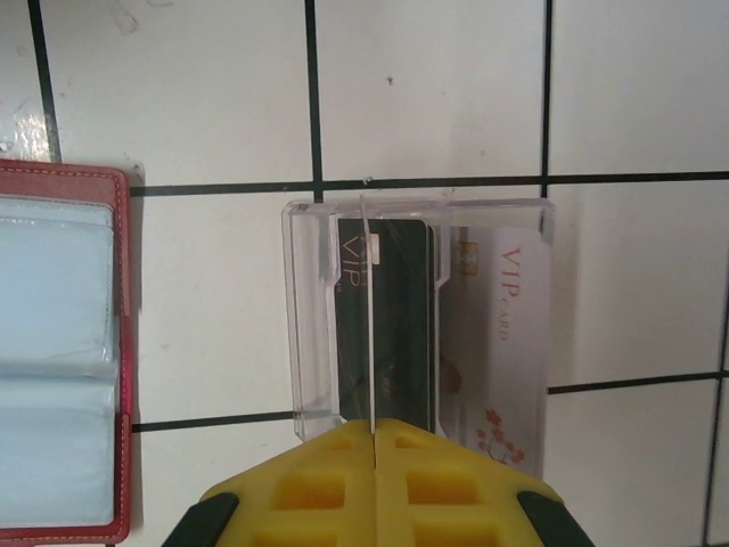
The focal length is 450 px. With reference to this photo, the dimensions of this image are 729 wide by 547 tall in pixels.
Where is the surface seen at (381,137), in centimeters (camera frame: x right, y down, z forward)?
(0.7, -5.8, 18.6)

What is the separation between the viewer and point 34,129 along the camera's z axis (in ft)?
0.554

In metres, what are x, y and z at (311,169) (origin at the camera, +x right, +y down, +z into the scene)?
(-0.022, -0.045, 0.185)

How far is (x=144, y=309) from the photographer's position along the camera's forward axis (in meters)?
0.185

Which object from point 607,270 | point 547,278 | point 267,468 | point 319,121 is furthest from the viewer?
point 607,270

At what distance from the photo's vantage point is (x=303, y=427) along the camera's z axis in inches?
7.84

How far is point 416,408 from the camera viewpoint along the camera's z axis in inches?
5.79

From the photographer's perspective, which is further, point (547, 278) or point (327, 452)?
point (547, 278)

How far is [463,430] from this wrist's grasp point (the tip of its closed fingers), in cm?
8.4

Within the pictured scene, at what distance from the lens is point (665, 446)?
9.04 inches

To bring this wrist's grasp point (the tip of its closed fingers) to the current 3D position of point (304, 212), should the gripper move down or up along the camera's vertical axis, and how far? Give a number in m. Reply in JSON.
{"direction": "up", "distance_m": 0.061}

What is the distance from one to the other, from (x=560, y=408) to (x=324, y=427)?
117 millimetres

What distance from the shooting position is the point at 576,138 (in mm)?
198

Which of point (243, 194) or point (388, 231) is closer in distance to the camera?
point (388, 231)

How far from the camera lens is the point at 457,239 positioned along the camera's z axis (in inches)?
6.20

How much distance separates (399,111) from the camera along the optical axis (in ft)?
0.609

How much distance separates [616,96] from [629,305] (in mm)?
97

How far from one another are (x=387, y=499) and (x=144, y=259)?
15.7cm

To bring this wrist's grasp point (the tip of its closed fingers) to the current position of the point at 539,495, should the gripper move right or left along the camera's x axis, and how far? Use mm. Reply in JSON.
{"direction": "right", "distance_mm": 22}

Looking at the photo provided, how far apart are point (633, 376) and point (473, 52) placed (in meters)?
0.171

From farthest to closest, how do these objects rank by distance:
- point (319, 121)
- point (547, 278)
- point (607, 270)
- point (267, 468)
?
point (607, 270) → point (319, 121) → point (547, 278) → point (267, 468)

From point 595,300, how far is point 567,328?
1.9 centimetres

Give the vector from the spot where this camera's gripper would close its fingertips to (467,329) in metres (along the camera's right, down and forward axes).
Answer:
(0.034, -0.016, 0.066)

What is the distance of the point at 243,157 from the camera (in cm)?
18.1

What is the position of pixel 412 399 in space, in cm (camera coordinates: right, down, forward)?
(1.6, 3.9, 14.7)

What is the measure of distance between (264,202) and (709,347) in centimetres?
22.7

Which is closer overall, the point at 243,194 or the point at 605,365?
the point at 243,194
